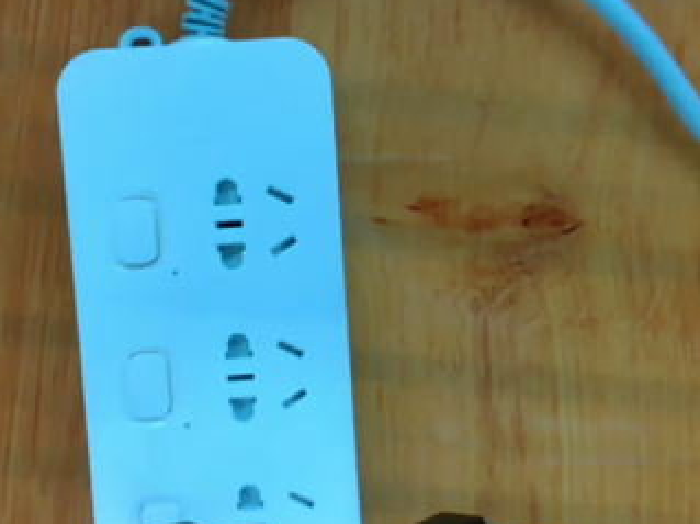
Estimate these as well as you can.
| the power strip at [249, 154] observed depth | 268 mm |
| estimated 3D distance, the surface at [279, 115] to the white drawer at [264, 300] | not in view |
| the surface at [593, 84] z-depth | 297 mm |
